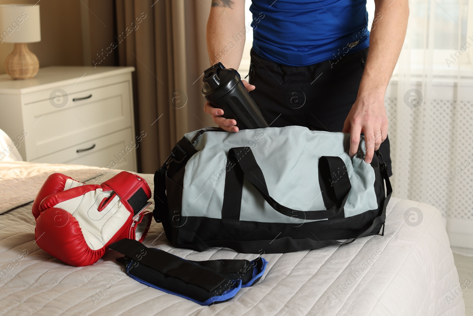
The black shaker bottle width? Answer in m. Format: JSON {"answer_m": 0.08}
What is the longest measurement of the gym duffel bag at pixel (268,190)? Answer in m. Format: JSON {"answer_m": 0.50}
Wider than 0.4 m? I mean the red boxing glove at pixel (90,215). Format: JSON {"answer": false}
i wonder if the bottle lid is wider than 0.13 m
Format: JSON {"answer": false}
